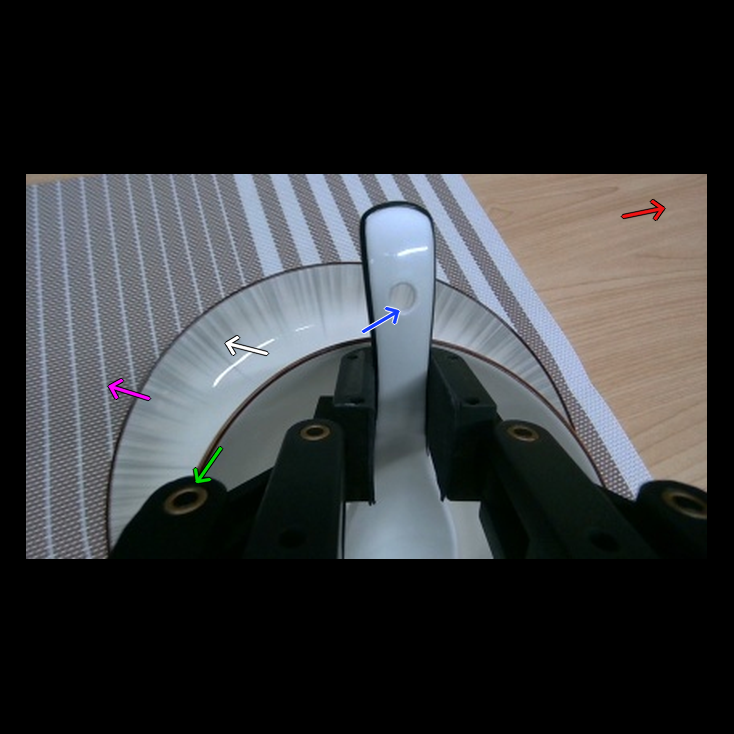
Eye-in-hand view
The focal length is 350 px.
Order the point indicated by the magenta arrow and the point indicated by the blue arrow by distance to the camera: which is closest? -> point indicated by the blue arrow
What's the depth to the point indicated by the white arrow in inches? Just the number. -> 6.2
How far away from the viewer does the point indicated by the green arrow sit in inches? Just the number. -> 2.4
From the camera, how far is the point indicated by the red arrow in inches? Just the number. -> 9.8
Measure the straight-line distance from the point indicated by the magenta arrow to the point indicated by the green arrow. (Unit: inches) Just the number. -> 5.6
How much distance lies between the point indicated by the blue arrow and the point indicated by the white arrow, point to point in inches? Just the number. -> 4.0
